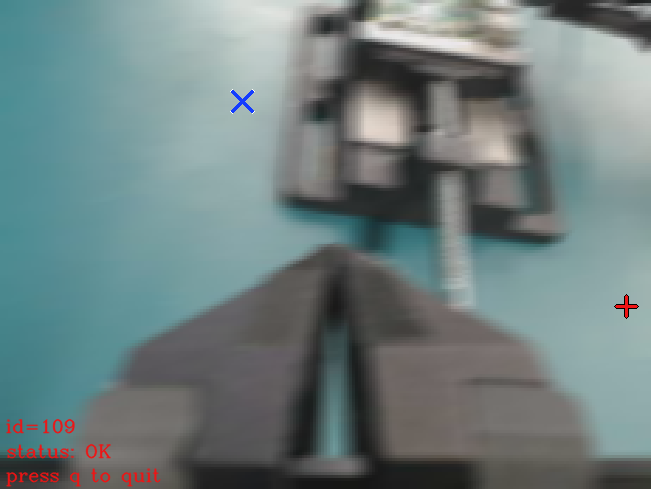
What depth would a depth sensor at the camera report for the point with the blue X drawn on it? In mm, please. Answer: Depth: 414 millimetres.
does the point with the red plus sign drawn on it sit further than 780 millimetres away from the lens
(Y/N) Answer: N
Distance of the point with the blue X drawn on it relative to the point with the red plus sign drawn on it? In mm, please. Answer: Best guess: 262 millimetres.
